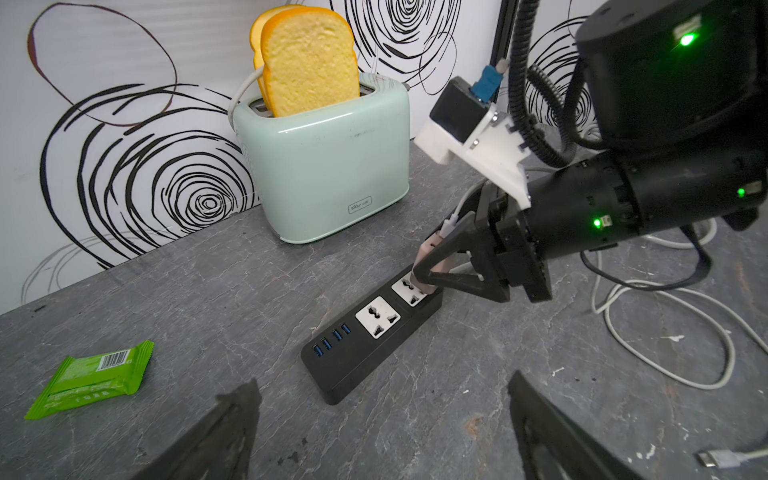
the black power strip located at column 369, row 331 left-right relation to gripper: left
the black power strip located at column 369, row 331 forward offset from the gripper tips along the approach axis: 13.1 centimeters
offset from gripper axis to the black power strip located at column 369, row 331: 1.2 centimeters to the left, then 9.8 centimeters down
